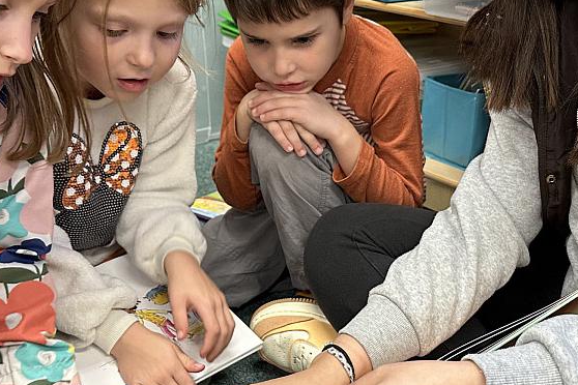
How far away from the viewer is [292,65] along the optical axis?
1.10 meters

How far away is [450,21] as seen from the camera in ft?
4.75

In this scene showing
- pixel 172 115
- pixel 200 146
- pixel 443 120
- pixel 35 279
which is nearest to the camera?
pixel 35 279

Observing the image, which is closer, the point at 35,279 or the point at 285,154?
the point at 35,279

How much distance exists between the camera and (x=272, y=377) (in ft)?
3.67

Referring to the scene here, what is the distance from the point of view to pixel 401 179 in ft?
3.79

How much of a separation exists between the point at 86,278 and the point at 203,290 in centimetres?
15

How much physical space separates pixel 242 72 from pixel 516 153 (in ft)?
1.66

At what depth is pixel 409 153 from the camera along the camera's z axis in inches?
46.3

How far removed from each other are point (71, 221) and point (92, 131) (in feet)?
0.39

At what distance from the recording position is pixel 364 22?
1.26 meters

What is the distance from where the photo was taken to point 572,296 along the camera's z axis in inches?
26.3

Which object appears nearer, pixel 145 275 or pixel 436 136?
pixel 145 275

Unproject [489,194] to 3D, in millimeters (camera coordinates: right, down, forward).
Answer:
(215, 2, 873)

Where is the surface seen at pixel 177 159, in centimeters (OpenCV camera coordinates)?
(-15, -4, 113)

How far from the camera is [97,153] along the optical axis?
1064 mm

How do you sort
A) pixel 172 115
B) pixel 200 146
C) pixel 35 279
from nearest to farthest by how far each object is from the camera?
pixel 35 279
pixel 172 115
pixel 200 146

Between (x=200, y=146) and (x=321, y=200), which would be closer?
(x=321, y=200)

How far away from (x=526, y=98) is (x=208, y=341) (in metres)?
0.46

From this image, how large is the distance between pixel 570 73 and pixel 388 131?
15.7 inches

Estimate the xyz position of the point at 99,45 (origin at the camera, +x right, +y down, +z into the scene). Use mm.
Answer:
(-216, -169, 961)

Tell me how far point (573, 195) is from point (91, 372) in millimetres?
585

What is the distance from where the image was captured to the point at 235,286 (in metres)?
1.28
